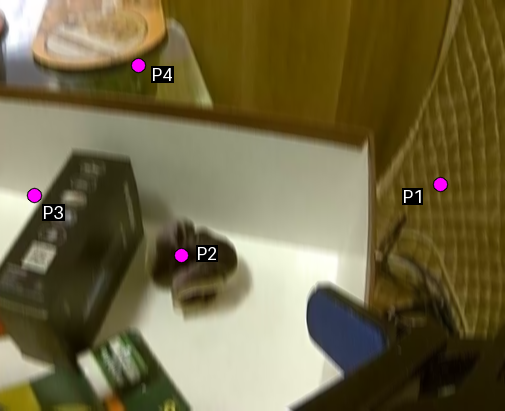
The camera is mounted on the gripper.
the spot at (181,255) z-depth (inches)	12.6
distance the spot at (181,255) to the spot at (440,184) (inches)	21.6
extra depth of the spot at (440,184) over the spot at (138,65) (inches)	13.5
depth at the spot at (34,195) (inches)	15.2
